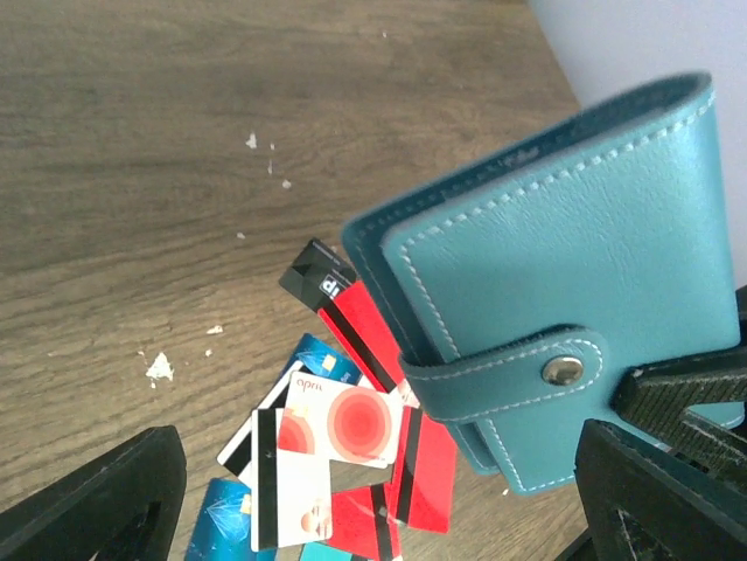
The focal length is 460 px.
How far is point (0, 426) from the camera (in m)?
0.245
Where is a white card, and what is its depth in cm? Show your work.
Position in the image: (341, 421)
Edges: (334, 458), (349, 385)
Size in pixels = sqrt((349 - 334)^2 + (458 - 385)^2) = 75 px
Actual size ≈ 5.3 cm
Distance = focal length * actual size / size in pixels = 460 * 5.3 / 75 = 32.5 cm
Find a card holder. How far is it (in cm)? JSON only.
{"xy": [564, 263], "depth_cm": 9.8}
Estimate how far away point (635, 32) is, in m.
0.619
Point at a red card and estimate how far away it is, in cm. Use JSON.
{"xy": [424, 472], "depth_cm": 35.2}
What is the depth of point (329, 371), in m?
0.342
